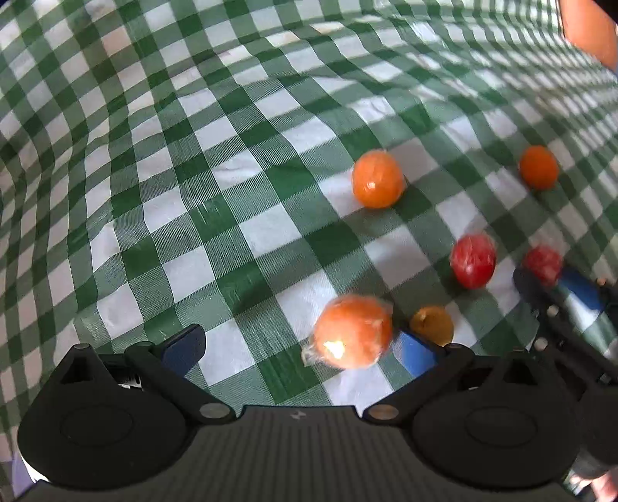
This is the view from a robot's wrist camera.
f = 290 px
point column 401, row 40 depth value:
26 centimetres
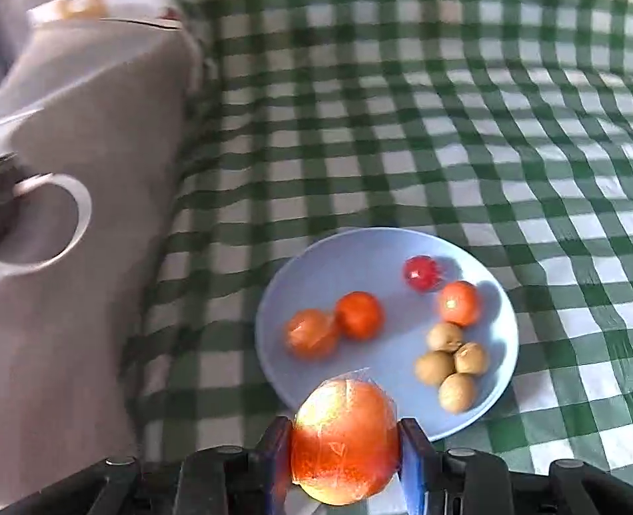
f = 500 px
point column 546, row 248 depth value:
44 centimetres
